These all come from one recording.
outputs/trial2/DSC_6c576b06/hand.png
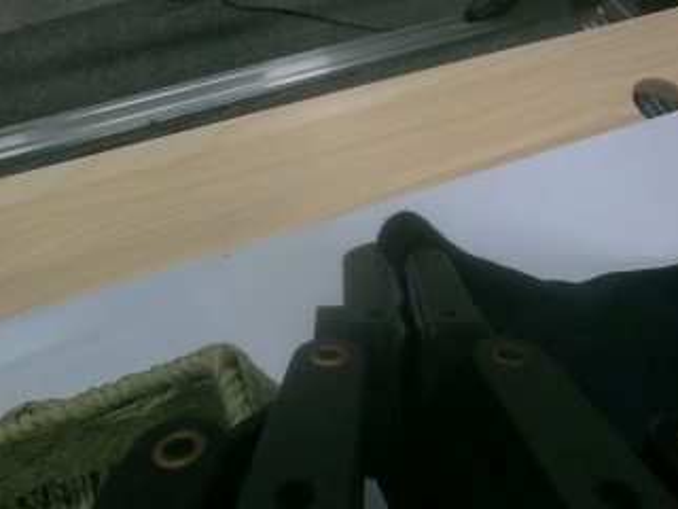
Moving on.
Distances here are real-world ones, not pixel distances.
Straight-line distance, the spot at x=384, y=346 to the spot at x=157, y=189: 25.2 centimetres.
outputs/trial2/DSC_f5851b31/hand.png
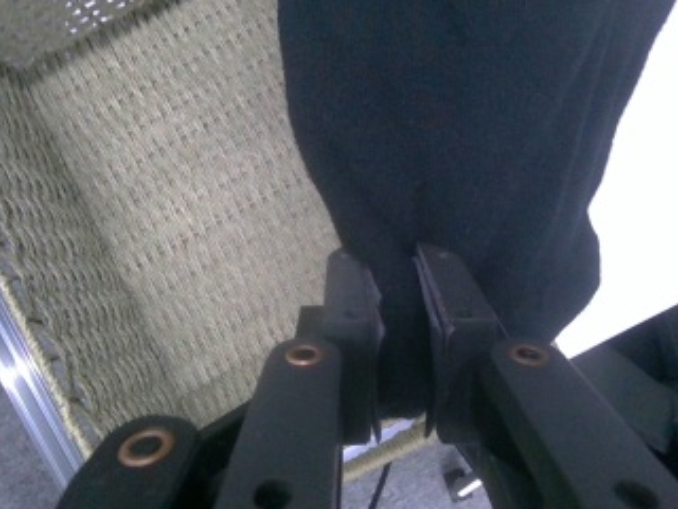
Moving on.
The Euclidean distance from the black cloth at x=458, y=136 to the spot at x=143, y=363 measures 30.5 centimetres.
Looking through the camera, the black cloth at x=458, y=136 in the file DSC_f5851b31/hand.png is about 12.4 centimetres away.
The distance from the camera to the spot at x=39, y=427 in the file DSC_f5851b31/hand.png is 102.6 centimetres.
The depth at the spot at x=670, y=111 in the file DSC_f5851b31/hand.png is 36.8 centimetres.
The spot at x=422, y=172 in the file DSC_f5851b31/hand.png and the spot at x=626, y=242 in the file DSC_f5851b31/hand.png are 32.3 centimetres apart.
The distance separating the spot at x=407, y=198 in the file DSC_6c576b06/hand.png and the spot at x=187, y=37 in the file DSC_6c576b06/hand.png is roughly 113.2 centimetres.
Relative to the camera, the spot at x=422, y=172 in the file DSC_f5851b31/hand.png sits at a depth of 12.1 centimetres.
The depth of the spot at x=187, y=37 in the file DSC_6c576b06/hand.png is 118.4 centimetres.
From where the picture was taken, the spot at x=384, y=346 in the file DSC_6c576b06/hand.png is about 8.1 centimetres away.
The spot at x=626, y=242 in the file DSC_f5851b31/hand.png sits 36.6 centimetres from the camera.
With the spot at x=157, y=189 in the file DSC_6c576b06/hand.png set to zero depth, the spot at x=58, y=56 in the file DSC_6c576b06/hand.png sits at 83.3 centimetres.
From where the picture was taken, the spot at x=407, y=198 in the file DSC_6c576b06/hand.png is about 27.9 centimetres away.
